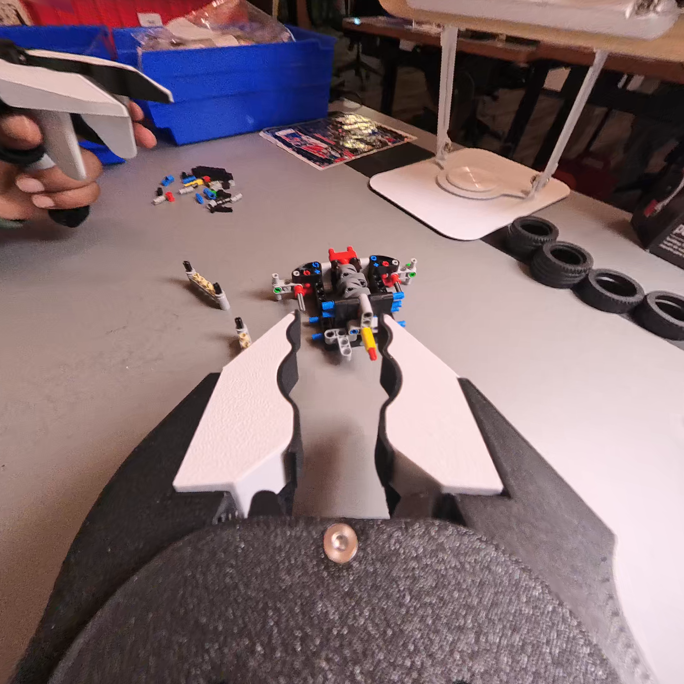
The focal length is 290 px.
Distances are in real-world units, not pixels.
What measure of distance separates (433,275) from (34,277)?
1.153 ft

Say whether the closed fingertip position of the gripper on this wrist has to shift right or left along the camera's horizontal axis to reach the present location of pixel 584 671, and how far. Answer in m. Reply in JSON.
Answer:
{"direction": "right", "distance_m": 0.032}

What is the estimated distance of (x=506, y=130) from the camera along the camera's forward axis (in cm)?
210.8

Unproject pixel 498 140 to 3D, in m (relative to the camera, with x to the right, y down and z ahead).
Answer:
(1.104, -1.421, 2.027)

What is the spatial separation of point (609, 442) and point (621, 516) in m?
0.041

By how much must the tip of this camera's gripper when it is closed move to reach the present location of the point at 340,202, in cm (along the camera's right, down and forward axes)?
(-0.2, -15.2, 18.9)

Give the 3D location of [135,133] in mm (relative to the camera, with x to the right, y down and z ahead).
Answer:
(-160, -162, 223)

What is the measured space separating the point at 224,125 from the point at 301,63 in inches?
5.89

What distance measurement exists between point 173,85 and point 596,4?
17.56 inches

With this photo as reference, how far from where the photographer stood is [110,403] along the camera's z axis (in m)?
0.181

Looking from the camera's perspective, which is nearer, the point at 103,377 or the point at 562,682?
the point at 562,682

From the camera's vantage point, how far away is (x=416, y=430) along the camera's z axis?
75 mm

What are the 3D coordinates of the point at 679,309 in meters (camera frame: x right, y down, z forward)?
(0.274, -0.027, 0.233)

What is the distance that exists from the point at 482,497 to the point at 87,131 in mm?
350

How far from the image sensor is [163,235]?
0.292m

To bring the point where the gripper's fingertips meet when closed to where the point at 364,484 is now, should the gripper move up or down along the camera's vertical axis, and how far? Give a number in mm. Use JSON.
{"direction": "down", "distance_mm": 92}

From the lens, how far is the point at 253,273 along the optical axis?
0.261 m

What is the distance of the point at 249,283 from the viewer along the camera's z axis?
0.825 feet

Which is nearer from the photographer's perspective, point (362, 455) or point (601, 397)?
point (362, 455)

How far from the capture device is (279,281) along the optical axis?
8.84 inches

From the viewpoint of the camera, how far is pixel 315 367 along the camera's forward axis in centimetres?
20.2

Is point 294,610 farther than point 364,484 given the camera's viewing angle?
No

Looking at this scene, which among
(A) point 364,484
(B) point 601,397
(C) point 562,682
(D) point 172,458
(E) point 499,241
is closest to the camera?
(C) point 562,682

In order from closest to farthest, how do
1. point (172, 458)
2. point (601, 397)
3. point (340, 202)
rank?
1. point (172, 458)
2. point (601, 397)
3. point (340, 202)

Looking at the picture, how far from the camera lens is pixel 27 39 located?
0.441 m

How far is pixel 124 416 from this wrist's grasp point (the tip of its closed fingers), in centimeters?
14.9

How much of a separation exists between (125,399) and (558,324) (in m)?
0.320
